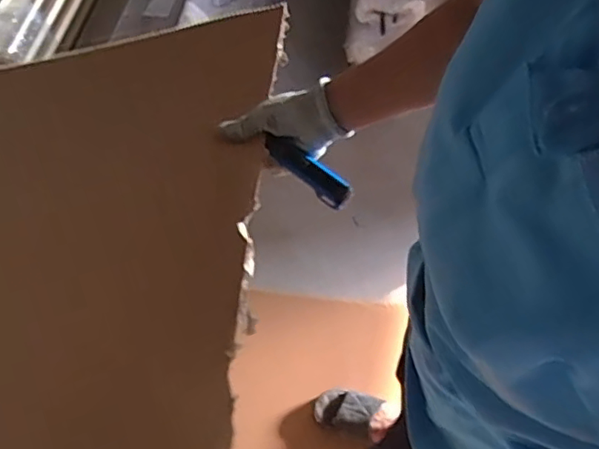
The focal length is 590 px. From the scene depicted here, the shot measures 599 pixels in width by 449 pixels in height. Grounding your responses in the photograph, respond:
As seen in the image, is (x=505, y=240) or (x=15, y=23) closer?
(x=505, y=240)

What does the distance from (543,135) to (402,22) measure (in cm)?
120.9

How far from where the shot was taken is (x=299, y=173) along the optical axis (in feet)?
2.068

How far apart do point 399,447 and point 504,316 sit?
22.21 inches

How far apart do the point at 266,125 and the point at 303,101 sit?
0.051 meters

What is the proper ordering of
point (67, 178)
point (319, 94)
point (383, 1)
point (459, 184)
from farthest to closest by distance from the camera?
point (383, 1), point (67, 178), point (319, 94), point (459, 184)

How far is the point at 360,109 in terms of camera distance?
574 mm

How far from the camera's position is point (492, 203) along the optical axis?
29.1 centimetres

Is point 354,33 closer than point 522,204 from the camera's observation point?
No

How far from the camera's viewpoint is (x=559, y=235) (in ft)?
0.810

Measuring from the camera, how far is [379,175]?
5.036 ft

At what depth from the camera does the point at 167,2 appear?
1.557m

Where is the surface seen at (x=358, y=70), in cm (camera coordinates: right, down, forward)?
(5.6, -14.7, 56.0)

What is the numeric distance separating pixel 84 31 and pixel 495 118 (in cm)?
174.1

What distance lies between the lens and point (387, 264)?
1485 mm

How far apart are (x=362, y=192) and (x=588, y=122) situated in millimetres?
1360

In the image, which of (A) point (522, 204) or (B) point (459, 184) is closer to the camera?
(A) point (522, 204)

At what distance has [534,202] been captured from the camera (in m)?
0.262

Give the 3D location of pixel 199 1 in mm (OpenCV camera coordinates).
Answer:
(-243, -545, 1439)

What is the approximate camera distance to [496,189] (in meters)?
0.287

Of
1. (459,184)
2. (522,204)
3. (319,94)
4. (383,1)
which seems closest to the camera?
(522,204)

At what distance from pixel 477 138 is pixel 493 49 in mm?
47

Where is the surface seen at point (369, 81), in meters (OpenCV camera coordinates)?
(0.066, -0.135, 0.555)
